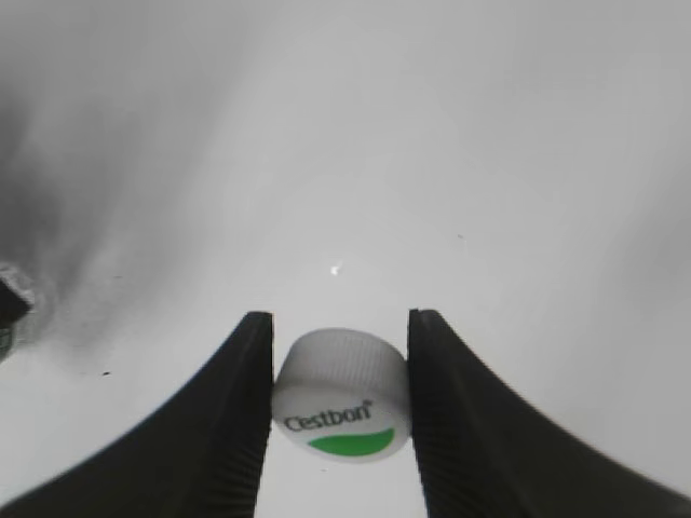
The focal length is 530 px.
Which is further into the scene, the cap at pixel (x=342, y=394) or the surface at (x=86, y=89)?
The surface at (x=86, y=89) is the farther one.
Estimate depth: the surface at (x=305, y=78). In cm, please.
The surface at (x=305, y=78) sits about 26.2 cm away.
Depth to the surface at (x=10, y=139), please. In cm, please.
I'd say 29.0 cm.
